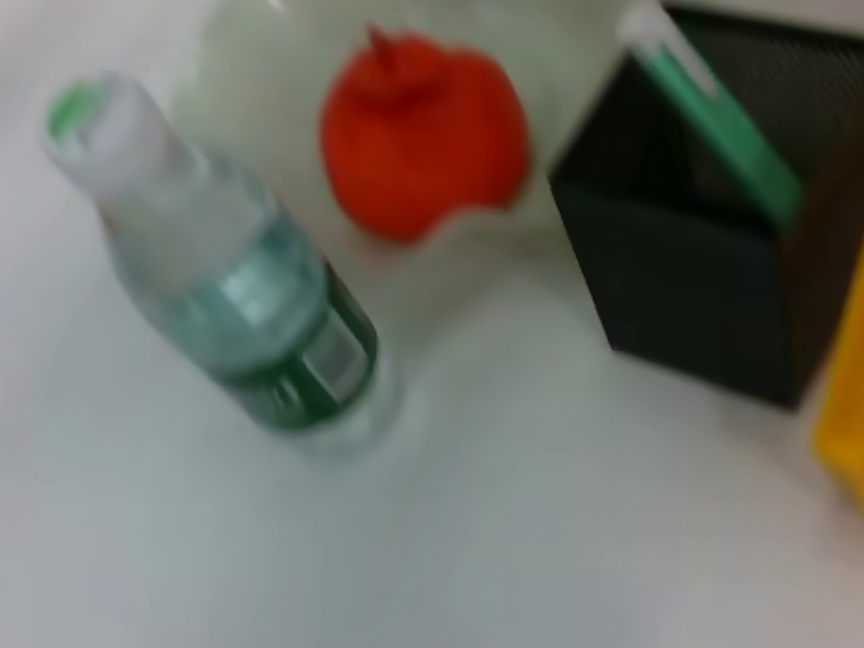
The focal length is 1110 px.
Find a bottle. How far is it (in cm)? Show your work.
Location: (215, 264)
Opposite edges: (150, 320), (286, 212)
Span in the image = sqrt((286 - 150)^2 + (320 - 212)^2) = 174 px
Actual span ≈ 5.6 cm
Distance from the camera = focal length * actual span / span in the image = 1110 * 5.6 / 174 = 35.7 cm
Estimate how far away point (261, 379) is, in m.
0.38
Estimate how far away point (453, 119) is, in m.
0.43
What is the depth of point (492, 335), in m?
0.44
